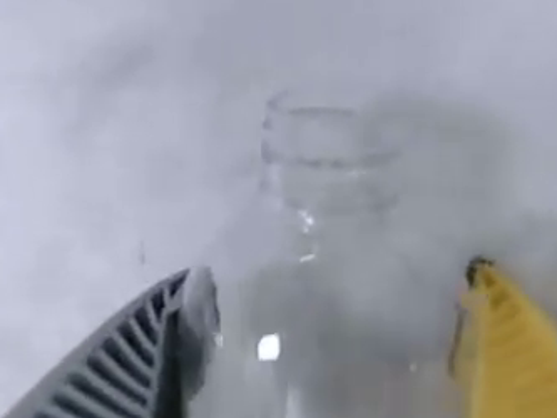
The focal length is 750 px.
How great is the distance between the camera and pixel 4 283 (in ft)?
0.503

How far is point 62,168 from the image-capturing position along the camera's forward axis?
0.144 meters

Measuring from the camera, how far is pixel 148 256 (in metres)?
0.147

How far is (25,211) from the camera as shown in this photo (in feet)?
0.486

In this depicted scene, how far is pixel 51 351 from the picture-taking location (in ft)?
0.512

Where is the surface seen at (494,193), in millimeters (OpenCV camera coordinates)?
(38, -3, 132)

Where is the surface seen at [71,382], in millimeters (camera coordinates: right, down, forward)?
(-30, 25, 113)

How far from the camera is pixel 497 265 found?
136 millimetres

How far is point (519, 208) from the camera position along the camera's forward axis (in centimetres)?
13.2

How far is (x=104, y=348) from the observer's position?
11.9 cm

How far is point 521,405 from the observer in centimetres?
10.8

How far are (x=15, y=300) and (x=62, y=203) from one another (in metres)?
0.024

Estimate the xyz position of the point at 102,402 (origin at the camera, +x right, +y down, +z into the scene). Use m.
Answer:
(-0.025, 0.027, 0.109)
